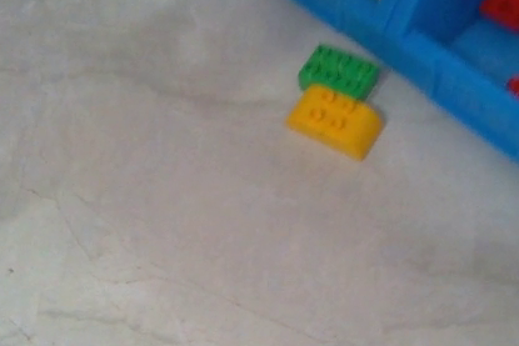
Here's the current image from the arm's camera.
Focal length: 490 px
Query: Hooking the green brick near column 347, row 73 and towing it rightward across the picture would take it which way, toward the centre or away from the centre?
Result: away from the centre
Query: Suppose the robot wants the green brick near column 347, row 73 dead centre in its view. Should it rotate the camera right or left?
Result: right
